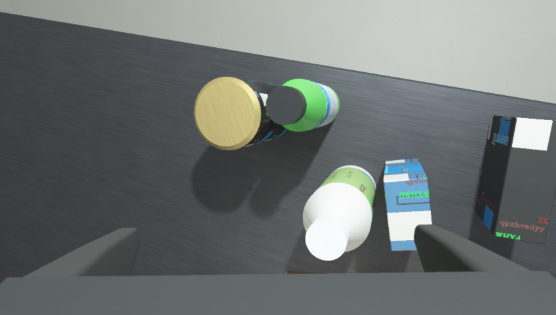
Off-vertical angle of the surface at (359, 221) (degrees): 26
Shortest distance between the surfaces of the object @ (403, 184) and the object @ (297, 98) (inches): 3
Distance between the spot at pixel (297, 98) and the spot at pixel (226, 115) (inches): 3
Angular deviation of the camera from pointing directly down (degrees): 19
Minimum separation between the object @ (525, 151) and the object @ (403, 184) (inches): 2
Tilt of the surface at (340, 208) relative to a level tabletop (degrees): 64
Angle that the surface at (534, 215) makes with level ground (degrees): 0
